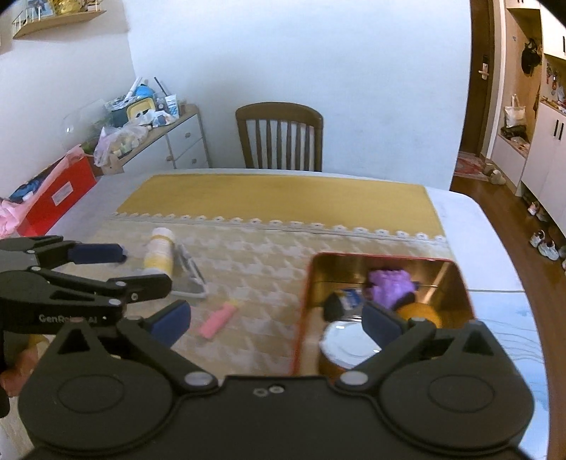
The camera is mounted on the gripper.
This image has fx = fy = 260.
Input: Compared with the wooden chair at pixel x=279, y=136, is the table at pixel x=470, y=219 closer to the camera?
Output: Yes.
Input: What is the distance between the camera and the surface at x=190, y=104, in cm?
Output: 111.9 cm.
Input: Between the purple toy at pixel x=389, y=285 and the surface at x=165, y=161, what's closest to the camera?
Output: I'd say the purple toy at pixel x=389, y=285.
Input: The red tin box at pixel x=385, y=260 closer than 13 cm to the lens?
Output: No.
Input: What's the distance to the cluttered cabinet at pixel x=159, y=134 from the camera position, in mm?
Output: Maybe 892 mm.
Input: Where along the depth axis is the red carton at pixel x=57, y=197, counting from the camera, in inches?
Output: Estimated at 21.2 in.
